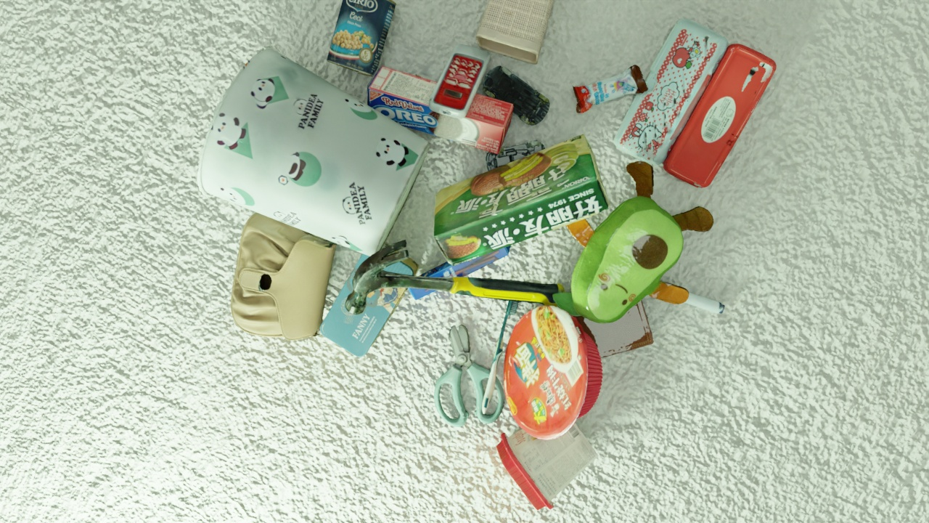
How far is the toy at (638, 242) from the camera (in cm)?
95.6
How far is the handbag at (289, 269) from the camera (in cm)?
102.8
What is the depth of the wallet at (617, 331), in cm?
101.9
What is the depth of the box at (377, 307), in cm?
104.1
